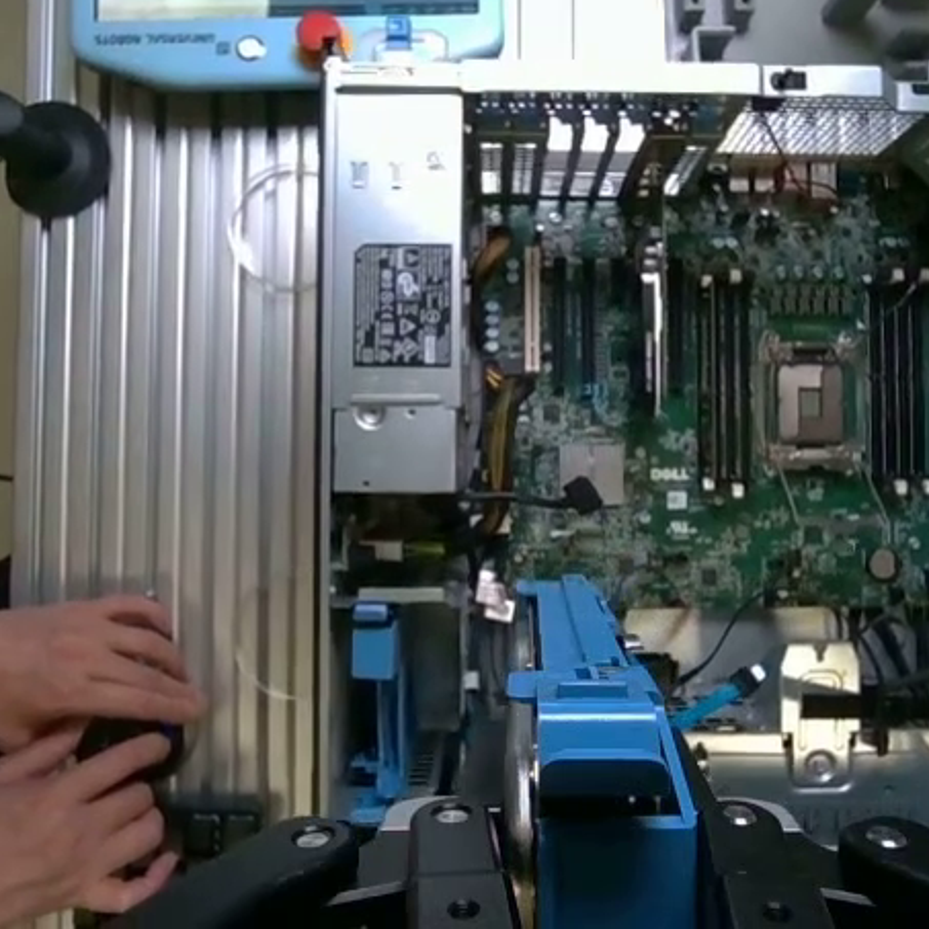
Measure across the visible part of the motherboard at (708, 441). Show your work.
True size ≈ 29.1 cm
Opposite edges: (700, 195), (714, 607)
Size in the image = sqrt((714 - 700)^2 + (607 - 195)^2) = 412 px
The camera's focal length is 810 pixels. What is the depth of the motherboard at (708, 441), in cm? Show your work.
Depth = focal length * true size / size in the image = 810 * 29.1 / 412 = 57.2 cm
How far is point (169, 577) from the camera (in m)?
0.58
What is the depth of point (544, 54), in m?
0.59
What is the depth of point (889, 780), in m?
0.48
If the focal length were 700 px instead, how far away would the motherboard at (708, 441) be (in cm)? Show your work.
Depth = focal length * true size / size in the image = 700 * 29.1 / 412 = 49.4 cm
